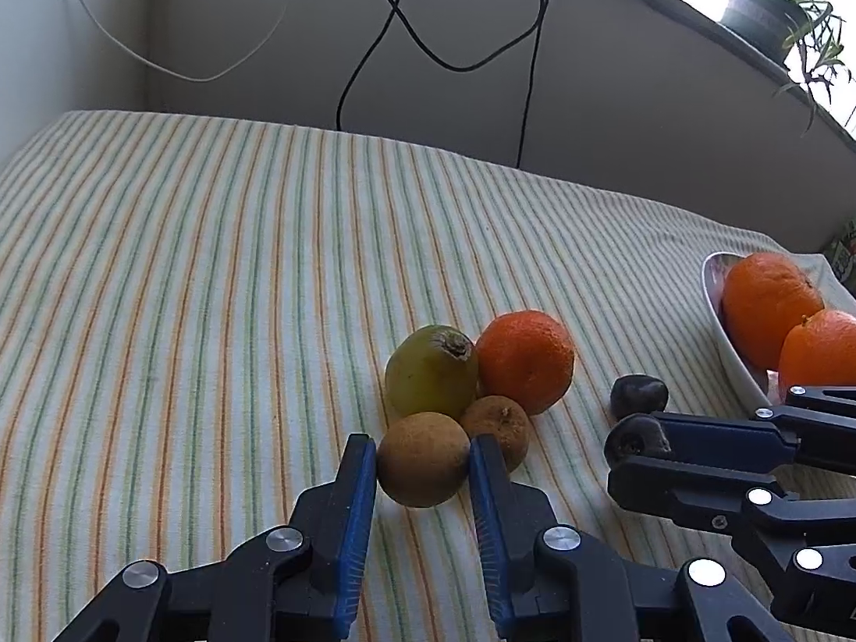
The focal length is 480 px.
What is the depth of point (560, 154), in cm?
53.6
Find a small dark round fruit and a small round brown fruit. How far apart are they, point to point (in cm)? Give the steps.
Small dark round fruit: pixel (637, 392), depth ~ 17.8 cm
Small round brown fruit: pixel (421, 459), depth ~ 11.6 cm
Offset in the image plane ~ 8.7 cm
Depth offset = 17.8 - 11.6 = 6.2 cm
Straight-line distance = sqrt(offset in the image plane**2 + depth offset**2) = sqrt(8.7**2 + 6.2**2) = 10.7 cm
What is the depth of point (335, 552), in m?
0.075
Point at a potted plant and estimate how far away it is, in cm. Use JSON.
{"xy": [776, 12], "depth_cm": 39.7}
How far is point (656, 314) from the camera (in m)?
0.248
